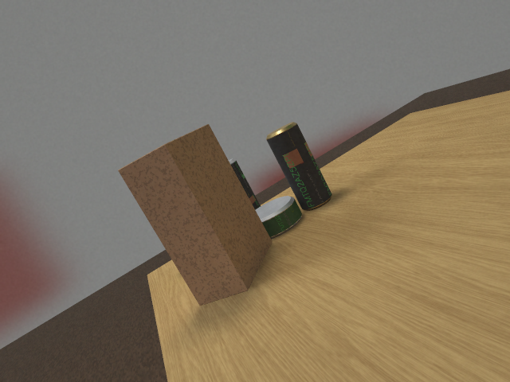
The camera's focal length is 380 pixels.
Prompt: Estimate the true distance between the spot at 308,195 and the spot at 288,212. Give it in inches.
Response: 1.9 inches

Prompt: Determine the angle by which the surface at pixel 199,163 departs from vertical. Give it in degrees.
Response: 0 degrees

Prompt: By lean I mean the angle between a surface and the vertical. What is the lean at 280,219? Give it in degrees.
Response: 1 degree

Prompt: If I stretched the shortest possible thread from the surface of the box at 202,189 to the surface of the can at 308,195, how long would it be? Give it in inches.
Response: 3.4 inches

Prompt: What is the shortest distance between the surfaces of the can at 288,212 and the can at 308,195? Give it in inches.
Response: 0.2 inches

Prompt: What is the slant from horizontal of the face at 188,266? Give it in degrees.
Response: 90 degrees

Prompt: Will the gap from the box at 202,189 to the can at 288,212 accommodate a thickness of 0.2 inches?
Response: Yes

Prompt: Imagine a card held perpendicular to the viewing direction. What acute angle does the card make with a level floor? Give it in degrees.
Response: 79 degrees

